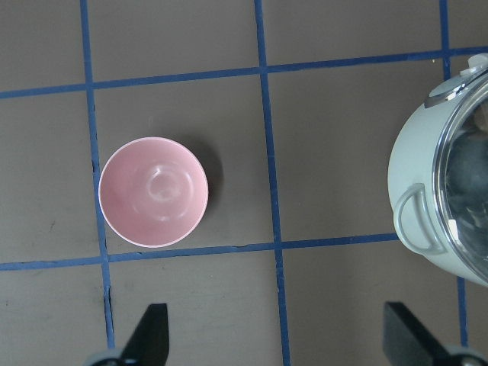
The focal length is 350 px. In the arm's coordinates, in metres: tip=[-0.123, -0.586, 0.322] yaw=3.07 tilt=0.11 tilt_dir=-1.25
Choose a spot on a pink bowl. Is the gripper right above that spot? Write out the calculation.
Pink bowl: pixel (153, 188)
Where the gripper would land: (265, 226)
Gap right in the picture: about -0.152 m
Gap up in the picture: about 0.051 m
Picture right, in the arm's axes = (cos(yaw), sin(yaw)) = (cos(3.07), sin(3.07)) = (-0.997, 0.072)
Picture up, in the arm's axes = (-sin(yaw), cos(yaw)) = (-0.072, -0.997)
Move = gap right * picture right + gap up * picture up = -0.152 * (-0.997, 0.072) + 0.051 * (-0.072, -0.997) = (0.148, -0.062) m
Target = tip + move = (-0.123, -0.586) + (0.148, -0.062) = (0.025, -0.648) m
Distance to move = sqrt(0.148^2 + (-0.062)^2) = 0.160 m
Lined up (within 0.02 m)? 0.160 >= 0.02, so no
